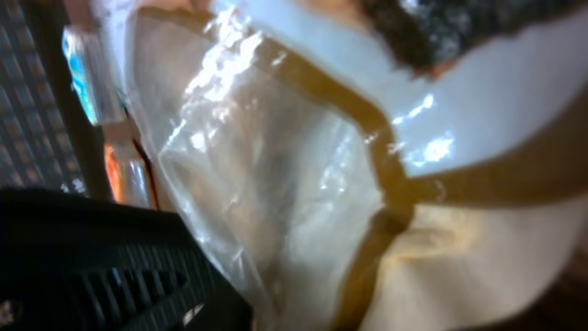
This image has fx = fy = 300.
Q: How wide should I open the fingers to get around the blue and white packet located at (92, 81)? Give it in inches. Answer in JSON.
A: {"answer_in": 1.2}
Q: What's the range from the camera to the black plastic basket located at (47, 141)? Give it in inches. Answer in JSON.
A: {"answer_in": 16.5}
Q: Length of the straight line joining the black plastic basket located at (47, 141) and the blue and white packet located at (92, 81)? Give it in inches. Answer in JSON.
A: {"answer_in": 10.1}
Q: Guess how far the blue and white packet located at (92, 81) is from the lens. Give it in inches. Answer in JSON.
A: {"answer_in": 9.6}
